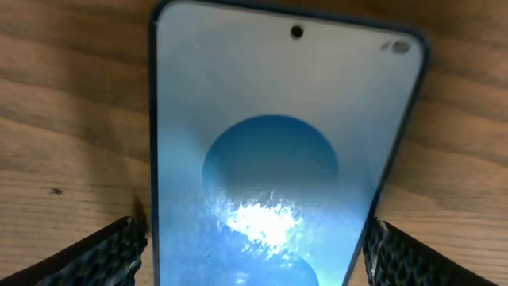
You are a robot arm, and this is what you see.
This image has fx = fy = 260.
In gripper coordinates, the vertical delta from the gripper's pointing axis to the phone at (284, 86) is 5.4 cm up.
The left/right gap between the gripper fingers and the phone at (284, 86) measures 0.9 cm to the right.
